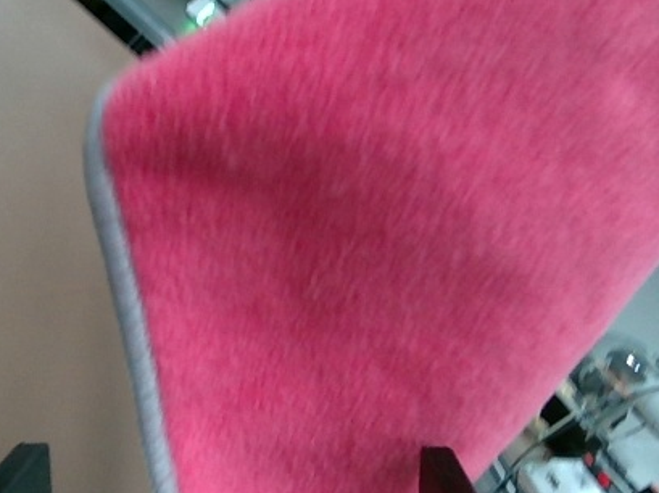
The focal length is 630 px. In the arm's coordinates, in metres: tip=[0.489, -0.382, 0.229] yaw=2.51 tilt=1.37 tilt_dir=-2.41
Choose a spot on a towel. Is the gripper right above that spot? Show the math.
Towel: pixel (434, 216)
Where the gripper would land: (238, 458)
Gap right in the picture ≈ -0.018 m (as if seen from straight overhead; perspective puts the point's pixel right of the landing spot)
Gap up in the picture ≈ -0.007 m (as if seen from straight overhead; perspective puts the point's pixel above the landing spot)
Picture right, in the arm's axes = (cos(yaw), sin(yaw)) = (cos(2.51), sin(2.51)) = (-0.807, 0.590)
Picture up, in the arm's axes = (-sin(yaw), cos(yaw)) = (-0.590, -0.807)
Move = gap right × picture right + gap up × picture up = -0.018 × (-0.807, 0.590) + (-0.007) × (-0.590, -0.807) = (0.019, -0.005) m
Goal = tip + move = (0.489, -0.382) + (0.019, -0.005) = (0.508, -0.387) m
Distance to move = √(0.019² + (-0.005)²) = 0.01965 m
Lined up (within 0.02 m)? 0.01965 < 0.02, so yes
